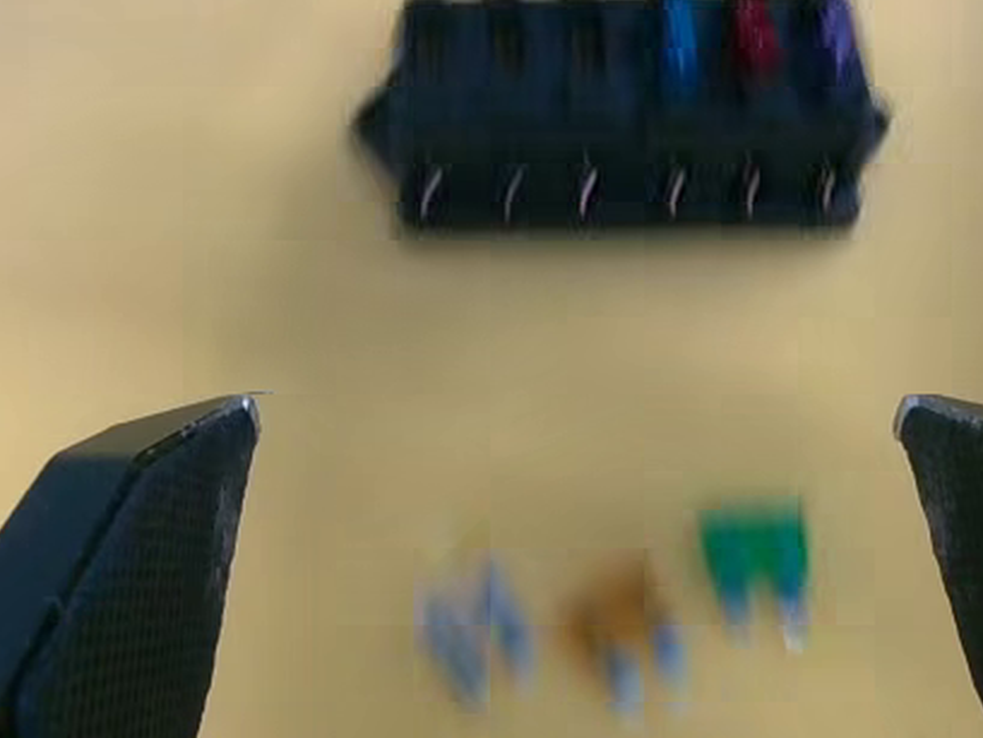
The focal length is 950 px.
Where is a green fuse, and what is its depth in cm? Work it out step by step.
Location: (755, 546)
Edge pixels: (711, 583), (807, 575)
Size in pixels = sqrt((807 - 711)^2 + (583 - 575)^2) = 96 px
Physical size: about 1.6 cm
Distance = focal length * physical size / size in pixels = 950 * 1.6 / 96 = 15.8 cm
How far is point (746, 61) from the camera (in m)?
0.177
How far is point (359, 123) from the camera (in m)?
0.204
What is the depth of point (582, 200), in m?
0.184
